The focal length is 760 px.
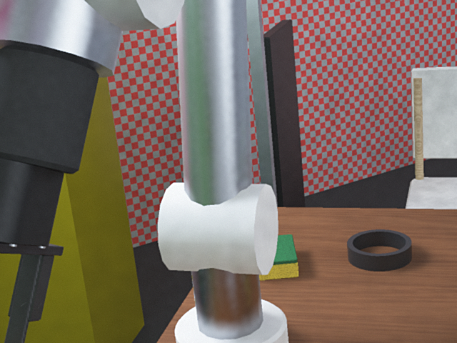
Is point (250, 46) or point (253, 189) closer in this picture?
point (253, 189)

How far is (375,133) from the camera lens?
13.210 ft

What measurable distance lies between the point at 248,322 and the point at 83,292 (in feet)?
5.195

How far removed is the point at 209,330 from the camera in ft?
2.866

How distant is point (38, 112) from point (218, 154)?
400mm

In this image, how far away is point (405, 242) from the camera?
1103 mm

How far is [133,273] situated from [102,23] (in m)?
2.339

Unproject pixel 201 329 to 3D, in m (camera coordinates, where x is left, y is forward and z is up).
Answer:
(0.031, 0.886, -0.184)

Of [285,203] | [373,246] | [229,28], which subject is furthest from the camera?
[285,203]

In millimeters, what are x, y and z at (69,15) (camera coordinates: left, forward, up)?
(89, 425, 87)

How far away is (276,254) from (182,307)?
0.159 m

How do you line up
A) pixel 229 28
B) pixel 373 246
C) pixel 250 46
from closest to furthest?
pixel 229 28
pixel 373 246
pixel 250 46

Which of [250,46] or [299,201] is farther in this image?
[299,201]

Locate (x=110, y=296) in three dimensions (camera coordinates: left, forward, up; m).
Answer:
(0.392, 2.530, -0.416)

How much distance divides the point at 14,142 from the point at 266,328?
0.526 meters

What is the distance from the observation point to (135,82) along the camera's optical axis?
3308 mm

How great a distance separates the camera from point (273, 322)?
894mm

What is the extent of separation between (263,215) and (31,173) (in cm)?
43.2

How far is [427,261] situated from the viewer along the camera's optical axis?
1082 millimetres

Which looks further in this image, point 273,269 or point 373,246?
point 373,246

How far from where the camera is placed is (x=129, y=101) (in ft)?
10.878

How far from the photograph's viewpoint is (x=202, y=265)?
84.0 centimetres

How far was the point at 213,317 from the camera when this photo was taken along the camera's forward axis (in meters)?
0.864
